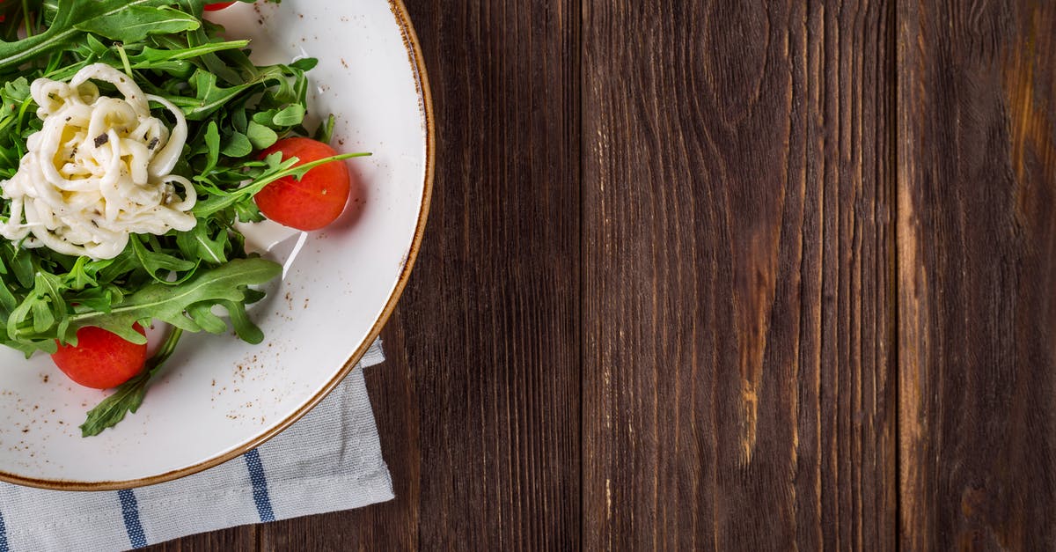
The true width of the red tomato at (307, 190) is 0.028 metres.
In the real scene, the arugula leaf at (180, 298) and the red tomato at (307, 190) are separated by 0.054 metres, point to point.
